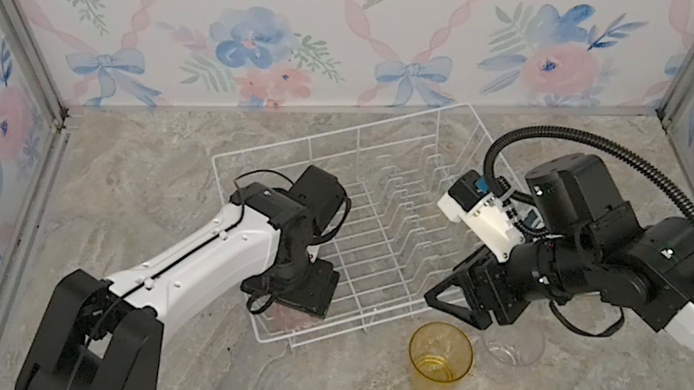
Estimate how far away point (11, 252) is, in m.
1.089
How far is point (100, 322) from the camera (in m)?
0.470
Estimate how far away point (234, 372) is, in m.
0.909
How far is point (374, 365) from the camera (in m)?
0.916
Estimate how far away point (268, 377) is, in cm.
90.6
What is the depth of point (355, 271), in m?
1.006
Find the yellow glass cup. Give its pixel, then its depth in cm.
(440, 355), 91.2 cm
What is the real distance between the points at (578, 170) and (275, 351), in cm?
54.0
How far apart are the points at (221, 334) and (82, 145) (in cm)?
47.4
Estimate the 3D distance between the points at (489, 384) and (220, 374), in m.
0.378
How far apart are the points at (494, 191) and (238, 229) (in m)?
0.252
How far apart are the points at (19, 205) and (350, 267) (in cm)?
61.6
